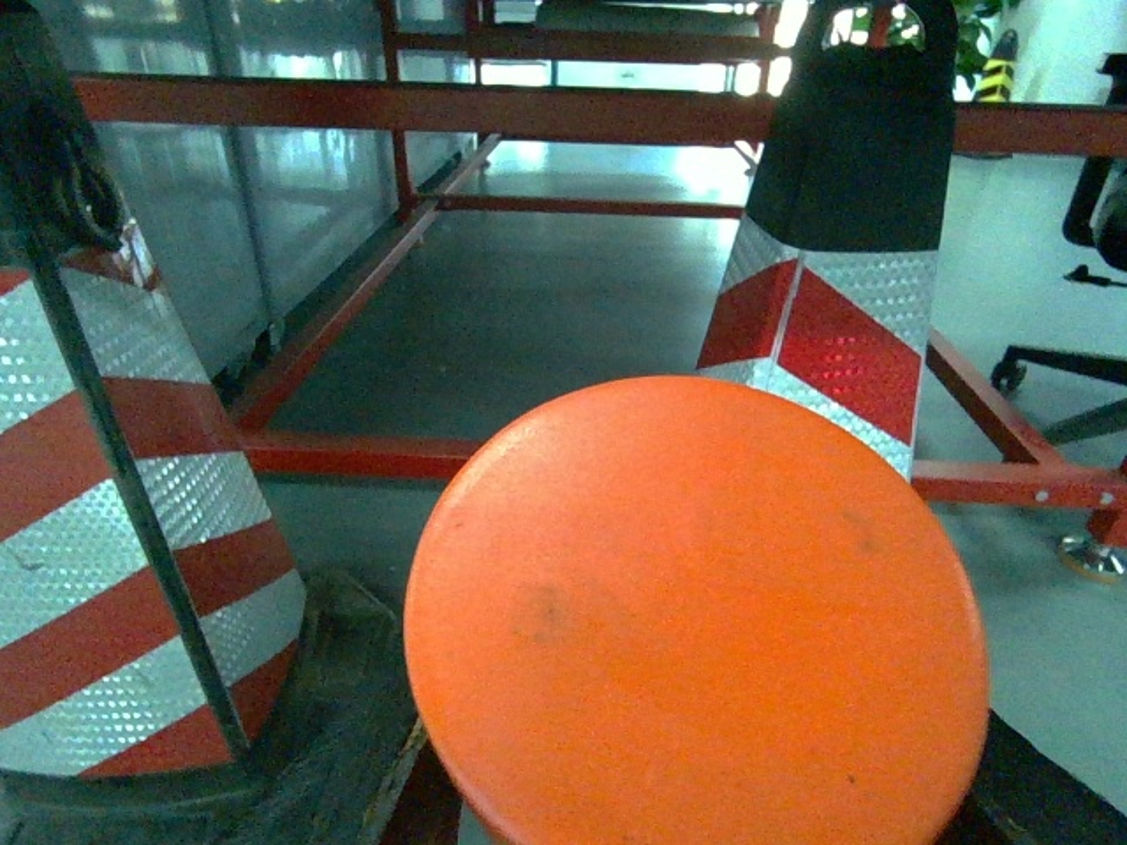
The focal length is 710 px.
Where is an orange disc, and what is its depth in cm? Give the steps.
Pixel: (694, 625)
Edges: (405, 610), (976, 610)
Span in pixels = 976 - 405 = 571 px
Real span ≈ 5.1 cm
Distance = focal length × real span / span in pixels = 710 × 5.1 / 571 = 6.3 cm
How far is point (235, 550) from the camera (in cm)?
58.5
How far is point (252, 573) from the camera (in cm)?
60.9
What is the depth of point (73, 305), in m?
0.427
